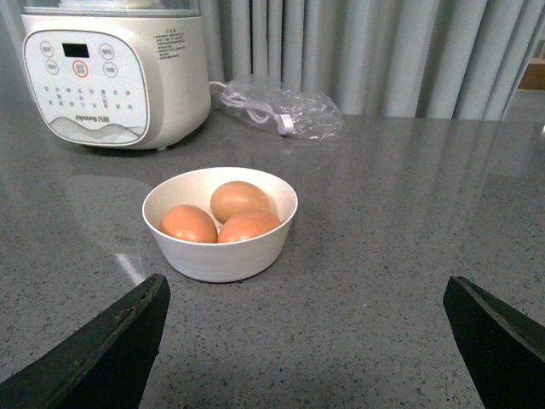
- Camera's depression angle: 30°
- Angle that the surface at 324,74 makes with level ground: 90°
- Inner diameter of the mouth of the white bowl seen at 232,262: 11 cm
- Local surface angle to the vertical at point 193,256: 17°
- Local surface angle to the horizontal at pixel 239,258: 75°
